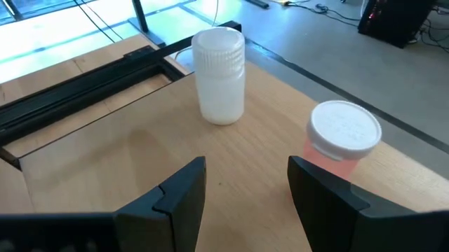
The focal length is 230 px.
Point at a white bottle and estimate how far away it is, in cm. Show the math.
Position in the image: (220, 75)
Opposite edges: (217, 26), (221, 124)
Size in pixels = √((221 − 217)² + (124 − 26)²) = 98 px
True size ≈ 6.6 cm
Depth = focal length × true size / size in pixels = 230 × 6.6 / 98 = 15.5 cm
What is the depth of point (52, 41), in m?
2.183
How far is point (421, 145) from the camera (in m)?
1.334
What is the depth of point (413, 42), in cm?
210.8
